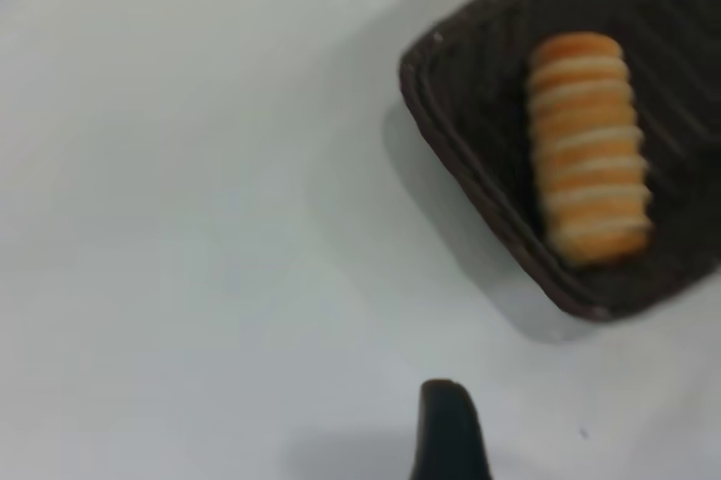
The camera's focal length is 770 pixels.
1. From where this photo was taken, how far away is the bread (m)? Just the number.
0.460
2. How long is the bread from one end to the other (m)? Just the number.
0.143
